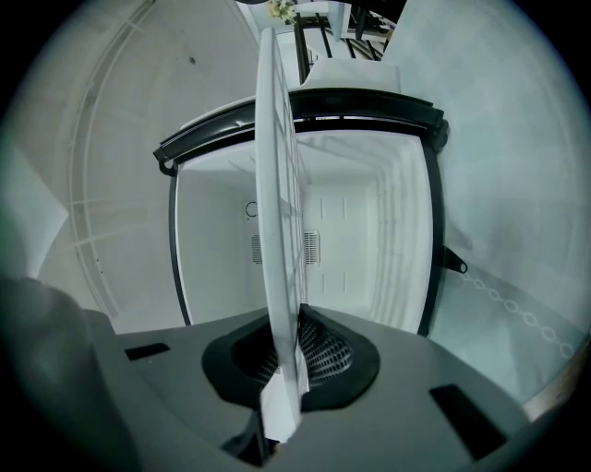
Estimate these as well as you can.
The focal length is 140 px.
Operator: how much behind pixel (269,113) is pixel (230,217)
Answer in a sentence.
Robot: The gap is 0.284 metres.
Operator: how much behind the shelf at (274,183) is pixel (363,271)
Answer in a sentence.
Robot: The gap is 0.290 metres.
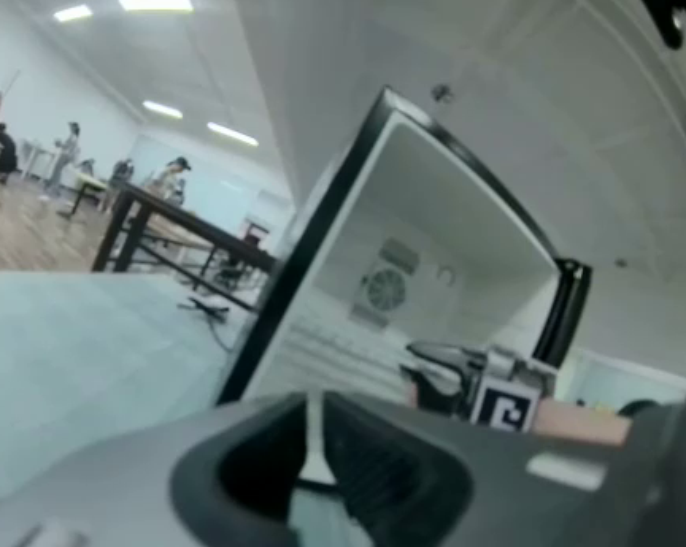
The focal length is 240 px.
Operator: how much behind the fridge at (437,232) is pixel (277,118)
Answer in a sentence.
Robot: The gap is 1.516 metres.
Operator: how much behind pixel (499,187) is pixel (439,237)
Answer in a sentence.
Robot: The gap is 0.160 metres.
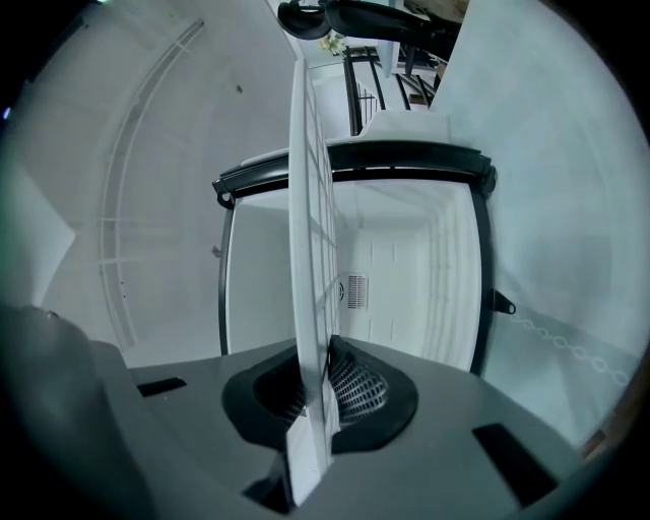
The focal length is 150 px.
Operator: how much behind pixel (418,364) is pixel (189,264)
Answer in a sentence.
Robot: The gap is 1.760 metres.
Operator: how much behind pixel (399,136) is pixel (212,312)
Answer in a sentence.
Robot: The gap is 1.762 metres.
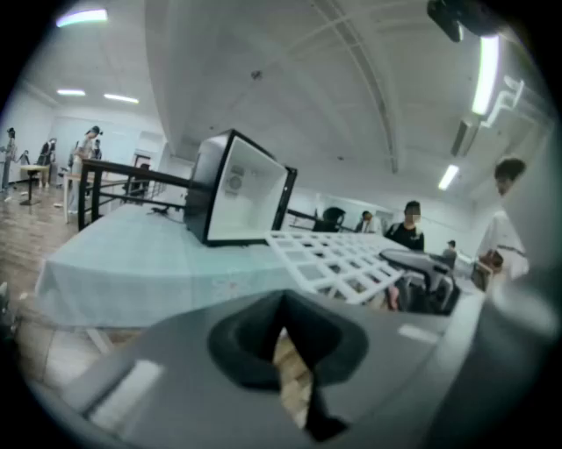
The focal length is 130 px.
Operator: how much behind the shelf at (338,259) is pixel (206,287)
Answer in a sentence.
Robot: The gap is 0.209 metres.
